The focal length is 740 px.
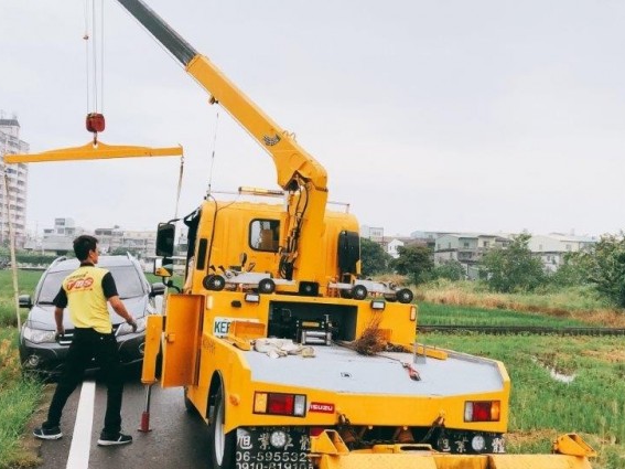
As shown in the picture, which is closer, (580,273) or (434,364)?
(434,364)

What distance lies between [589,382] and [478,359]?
7769 mm

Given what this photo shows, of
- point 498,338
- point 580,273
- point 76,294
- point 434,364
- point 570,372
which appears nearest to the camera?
point 434,364

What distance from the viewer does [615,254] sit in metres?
34.4

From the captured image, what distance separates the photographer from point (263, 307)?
645 cm

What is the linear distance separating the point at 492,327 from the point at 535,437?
58.6 ft

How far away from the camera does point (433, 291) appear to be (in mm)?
42911

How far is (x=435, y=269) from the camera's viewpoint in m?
63.8

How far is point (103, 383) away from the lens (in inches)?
405

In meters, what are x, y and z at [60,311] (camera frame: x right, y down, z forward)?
(-2.50, 0.76, 7.23)

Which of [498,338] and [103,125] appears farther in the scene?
[498,338]

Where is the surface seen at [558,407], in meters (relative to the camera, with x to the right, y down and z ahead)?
(3.12, 2.20, 9.50)

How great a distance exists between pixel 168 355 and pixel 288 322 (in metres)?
1.15

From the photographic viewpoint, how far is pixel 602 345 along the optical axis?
69.6ft

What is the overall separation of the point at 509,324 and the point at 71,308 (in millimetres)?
23082

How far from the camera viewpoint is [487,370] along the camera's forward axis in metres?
5.50

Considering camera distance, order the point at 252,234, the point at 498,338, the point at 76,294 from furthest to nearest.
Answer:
the point at 498,338 → the point at 252,234 → the point at 76,294

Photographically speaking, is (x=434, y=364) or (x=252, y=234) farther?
(x=252, y=234)

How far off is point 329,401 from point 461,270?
214 feet

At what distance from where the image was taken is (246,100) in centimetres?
872

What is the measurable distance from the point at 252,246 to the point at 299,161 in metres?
1.13

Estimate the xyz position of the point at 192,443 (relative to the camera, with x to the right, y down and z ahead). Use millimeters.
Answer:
(-1137, 1970, 6943)

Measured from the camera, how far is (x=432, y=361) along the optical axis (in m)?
5.85
